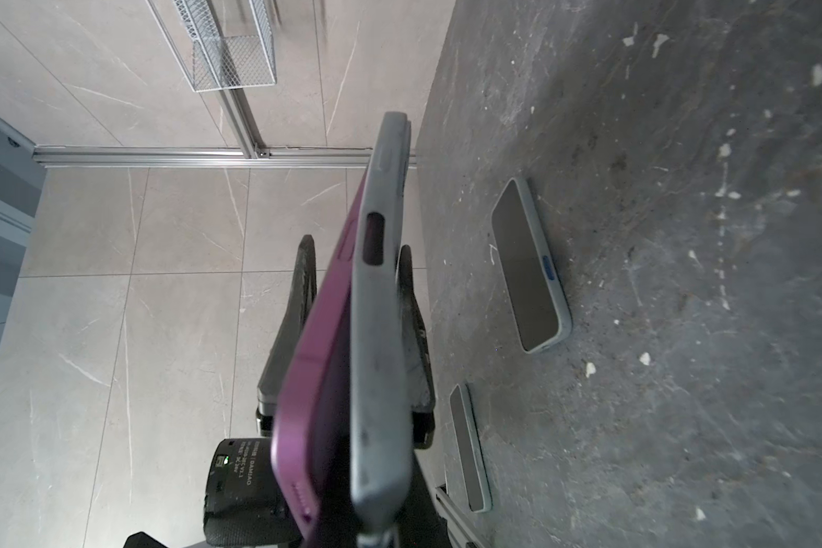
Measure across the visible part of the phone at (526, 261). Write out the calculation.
True size ≈ 14.9 cm
Edges: (505, 188), (550, 345)
Size in pixels = √((550 - 505)² + (345 - 188)²) = 163 px
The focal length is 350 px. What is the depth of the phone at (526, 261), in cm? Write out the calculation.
Depth = focal length × true size / size in pixels = 350 × 14.9 / 163 = 32.0 cm
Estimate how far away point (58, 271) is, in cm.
80.5
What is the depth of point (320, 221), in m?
0.88
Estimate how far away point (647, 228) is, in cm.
20.4
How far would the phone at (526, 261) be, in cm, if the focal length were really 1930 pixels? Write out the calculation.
Depth = focal length × true size / size in pixels = 1930 × 14.9 / 163 = 176.4 cm
